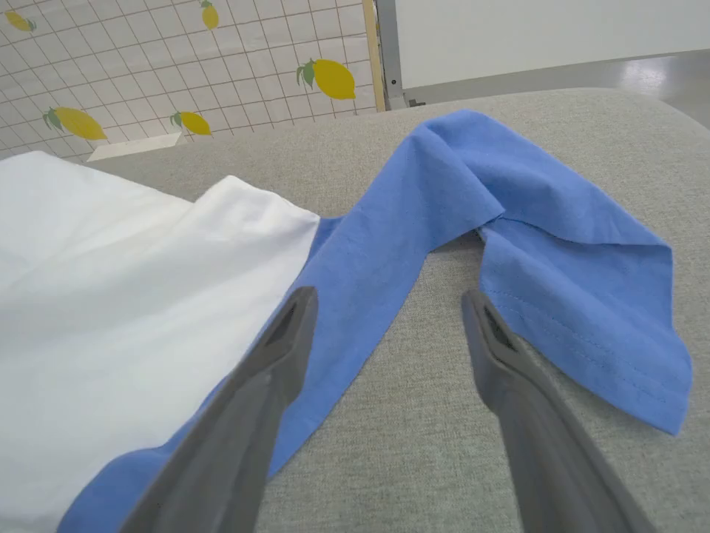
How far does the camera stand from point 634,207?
0.730 feet

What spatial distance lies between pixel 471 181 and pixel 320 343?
11.0 cm

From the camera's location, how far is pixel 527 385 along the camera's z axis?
71 mm

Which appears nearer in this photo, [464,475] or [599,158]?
[464,475]

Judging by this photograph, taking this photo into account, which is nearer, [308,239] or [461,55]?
[308,239]

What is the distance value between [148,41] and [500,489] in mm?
903

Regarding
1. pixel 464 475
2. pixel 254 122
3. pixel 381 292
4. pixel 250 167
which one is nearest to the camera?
pixel 464 475

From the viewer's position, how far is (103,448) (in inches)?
6.68

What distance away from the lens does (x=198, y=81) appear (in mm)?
773

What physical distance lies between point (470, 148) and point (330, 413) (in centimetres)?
15.9

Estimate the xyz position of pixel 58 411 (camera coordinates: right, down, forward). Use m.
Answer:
(-0.148, 0.072, 0.185)

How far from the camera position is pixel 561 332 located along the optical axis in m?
0.15

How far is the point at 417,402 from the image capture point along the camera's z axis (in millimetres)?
160

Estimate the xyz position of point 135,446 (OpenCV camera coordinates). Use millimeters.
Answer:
(-99, 82, 168)

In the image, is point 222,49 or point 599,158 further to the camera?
point 222,49

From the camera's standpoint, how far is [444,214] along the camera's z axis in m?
0.19

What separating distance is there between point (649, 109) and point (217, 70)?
0.76 meters

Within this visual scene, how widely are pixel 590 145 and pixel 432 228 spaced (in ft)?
0.57

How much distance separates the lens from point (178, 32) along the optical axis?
70.3 cm

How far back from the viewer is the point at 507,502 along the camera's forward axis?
0.13m

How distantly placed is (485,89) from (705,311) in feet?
3.16

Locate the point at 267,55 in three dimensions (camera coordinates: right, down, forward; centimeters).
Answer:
(-17.6, -42.5, 73.7)

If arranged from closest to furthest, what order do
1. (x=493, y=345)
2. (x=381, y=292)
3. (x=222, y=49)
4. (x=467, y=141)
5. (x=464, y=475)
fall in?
(x=493, y=345) → (x=464, y=475) → (x=381, y=292) → (x=467, y=141) → (x=222, y=49)
